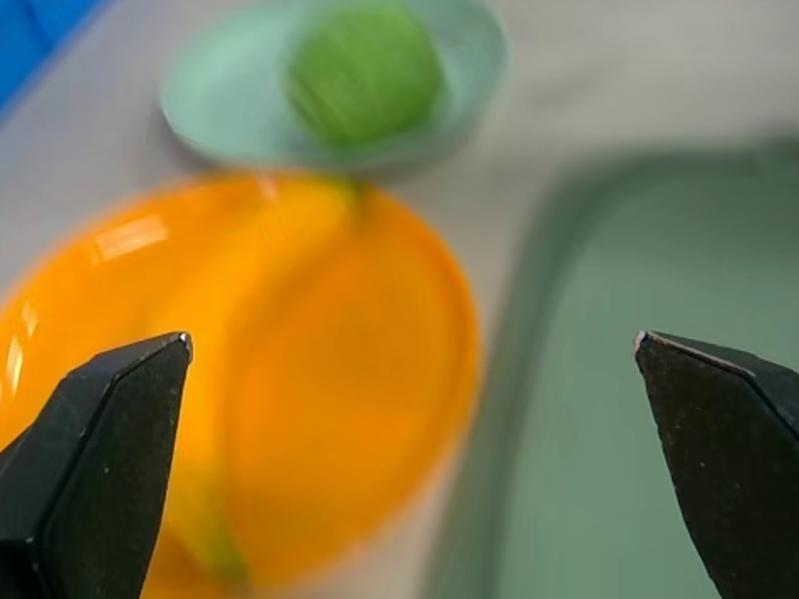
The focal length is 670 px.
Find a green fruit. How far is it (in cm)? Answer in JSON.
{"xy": [366, 72], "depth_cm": 29.3}
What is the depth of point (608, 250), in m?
0.27
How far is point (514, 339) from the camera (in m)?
0.25
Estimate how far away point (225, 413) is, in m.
0.24
